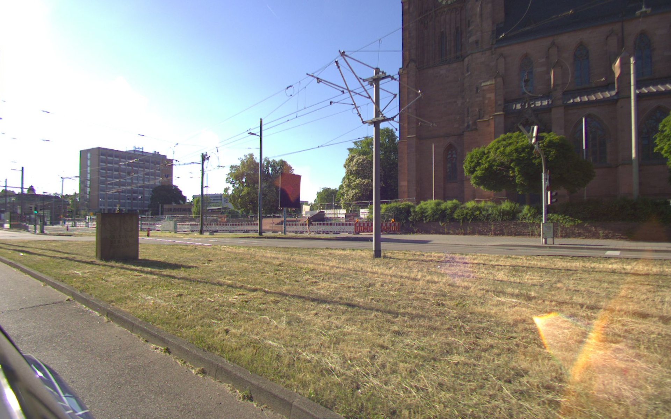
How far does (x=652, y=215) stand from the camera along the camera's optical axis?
70.2 feet

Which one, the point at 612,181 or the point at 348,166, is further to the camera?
the point at 348,166

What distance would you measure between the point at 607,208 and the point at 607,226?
120 cm

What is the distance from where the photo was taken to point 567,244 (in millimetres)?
19942

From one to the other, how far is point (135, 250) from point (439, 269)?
34.3 ft

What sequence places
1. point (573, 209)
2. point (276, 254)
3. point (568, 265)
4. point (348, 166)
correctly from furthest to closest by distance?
1. point (348, 166)
2. point (573, 209)
3. point (276, 254)
4. point (568, 265)

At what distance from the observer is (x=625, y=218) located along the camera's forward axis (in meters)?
22.3

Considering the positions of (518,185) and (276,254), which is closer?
(276,254)

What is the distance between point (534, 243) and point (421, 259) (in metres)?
12.3

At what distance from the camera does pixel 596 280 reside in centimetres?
814

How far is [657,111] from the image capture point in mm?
30146

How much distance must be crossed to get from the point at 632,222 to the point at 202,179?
1403 inches

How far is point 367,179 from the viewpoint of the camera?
62.2 m

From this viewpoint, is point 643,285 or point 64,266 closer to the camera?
point 643,285

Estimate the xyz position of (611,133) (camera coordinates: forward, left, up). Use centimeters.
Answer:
(3142, -2532, 659)

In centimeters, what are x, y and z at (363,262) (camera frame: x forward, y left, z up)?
(1241, -118, -186)

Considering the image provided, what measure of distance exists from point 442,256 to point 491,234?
15.5 metres

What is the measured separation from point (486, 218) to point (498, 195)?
8021 millimetres

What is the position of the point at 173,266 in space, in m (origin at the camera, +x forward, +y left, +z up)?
(11.52, 5.17, -1.86)

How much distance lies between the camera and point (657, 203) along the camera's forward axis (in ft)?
71.8

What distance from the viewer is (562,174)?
2425 cm

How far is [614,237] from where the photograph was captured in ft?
74.0

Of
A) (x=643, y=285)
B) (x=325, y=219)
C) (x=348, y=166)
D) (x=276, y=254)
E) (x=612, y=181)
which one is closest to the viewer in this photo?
(x=643, y=285)
